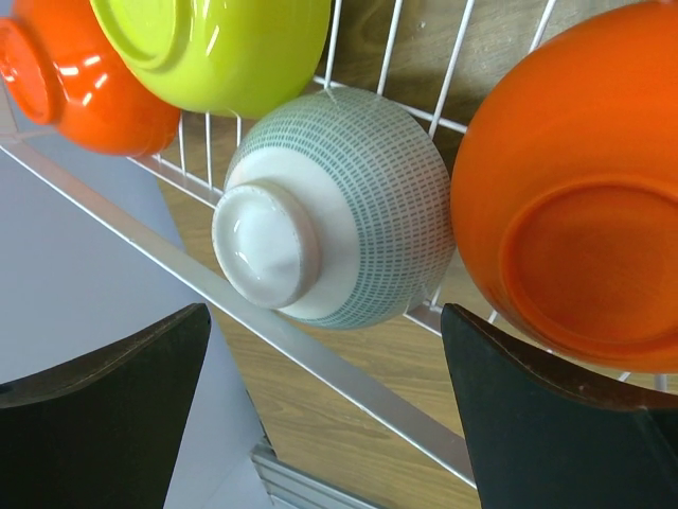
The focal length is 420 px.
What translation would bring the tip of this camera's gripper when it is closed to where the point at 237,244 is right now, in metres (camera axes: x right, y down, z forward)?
(-0.034, -0.025, 0.014)

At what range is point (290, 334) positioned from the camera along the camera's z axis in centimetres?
18.3

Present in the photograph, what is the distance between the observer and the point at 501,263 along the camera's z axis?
0.112 m

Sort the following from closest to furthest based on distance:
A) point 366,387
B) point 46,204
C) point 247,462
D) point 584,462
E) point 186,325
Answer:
point 584,462 < point 186,325 < point 366,387 < point 46,204 < point 247,462

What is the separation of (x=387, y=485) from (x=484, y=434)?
1.048 ft

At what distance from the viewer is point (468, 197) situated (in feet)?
0.426

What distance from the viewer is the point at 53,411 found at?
0.071 metres

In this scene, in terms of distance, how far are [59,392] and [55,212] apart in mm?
364

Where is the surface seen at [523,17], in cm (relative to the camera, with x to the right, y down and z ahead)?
(7.4, -9.8, 16.7)

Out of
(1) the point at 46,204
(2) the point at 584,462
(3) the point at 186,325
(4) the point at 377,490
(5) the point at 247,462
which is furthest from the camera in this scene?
(5) the point at 247,462

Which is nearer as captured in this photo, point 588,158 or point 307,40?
point 588,158

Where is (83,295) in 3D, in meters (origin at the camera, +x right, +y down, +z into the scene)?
(-0.241, 0.033, 0.383)

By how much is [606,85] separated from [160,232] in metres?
0.428

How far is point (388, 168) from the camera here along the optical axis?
0.493 ft

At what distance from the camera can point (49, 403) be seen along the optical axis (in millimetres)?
70

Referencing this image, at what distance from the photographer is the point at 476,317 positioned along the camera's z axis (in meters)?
0.123

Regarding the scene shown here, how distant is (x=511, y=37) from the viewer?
17.3cm

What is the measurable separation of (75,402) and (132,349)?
0.023 metres

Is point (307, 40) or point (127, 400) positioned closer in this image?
point (127, 400)

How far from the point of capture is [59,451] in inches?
2.84

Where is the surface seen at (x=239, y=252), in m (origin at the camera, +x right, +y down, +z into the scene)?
(-0.040, -0.003, 0.164)

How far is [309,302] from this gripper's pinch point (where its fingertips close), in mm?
18

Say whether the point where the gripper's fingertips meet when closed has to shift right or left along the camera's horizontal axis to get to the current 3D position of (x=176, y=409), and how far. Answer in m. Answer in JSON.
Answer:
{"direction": "left", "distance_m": 0.042}

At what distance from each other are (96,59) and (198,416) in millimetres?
386

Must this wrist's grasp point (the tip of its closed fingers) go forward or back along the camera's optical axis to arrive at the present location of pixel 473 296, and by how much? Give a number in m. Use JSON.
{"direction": "forward", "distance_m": 0.090}

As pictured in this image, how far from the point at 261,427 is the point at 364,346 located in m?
0.304

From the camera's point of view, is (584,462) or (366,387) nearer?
(584,462)
